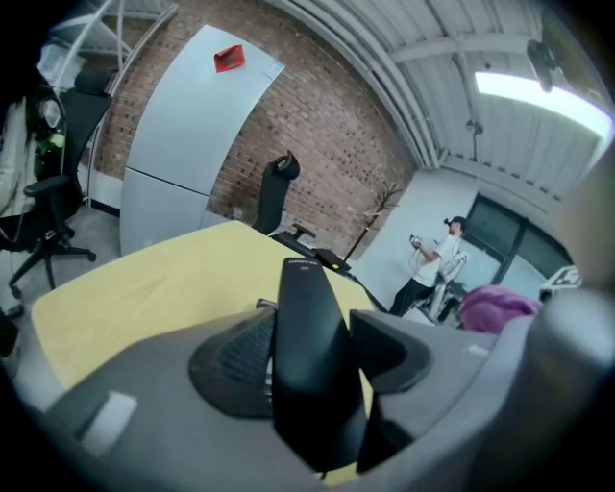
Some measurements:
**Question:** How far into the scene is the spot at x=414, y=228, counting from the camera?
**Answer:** ~205.0 centimeters

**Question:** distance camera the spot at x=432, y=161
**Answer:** ~167.6 centimeters

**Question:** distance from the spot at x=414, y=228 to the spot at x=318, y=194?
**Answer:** ~167.8 centimeters

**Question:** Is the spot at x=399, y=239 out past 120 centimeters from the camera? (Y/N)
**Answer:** Y

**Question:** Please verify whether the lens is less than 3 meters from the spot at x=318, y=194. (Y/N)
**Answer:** Y

